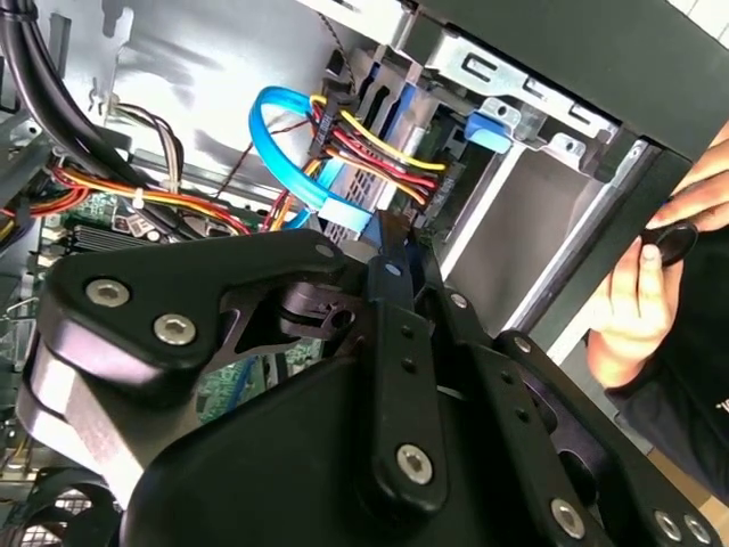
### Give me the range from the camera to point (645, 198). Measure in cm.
About 18.1 cm

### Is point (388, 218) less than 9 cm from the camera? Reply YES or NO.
NO

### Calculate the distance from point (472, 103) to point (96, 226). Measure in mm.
About 249 mm

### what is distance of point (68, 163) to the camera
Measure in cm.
About 21.9 cm

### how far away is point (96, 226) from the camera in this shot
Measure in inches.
About 11.5 in

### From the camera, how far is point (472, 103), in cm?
About 16.9 cm

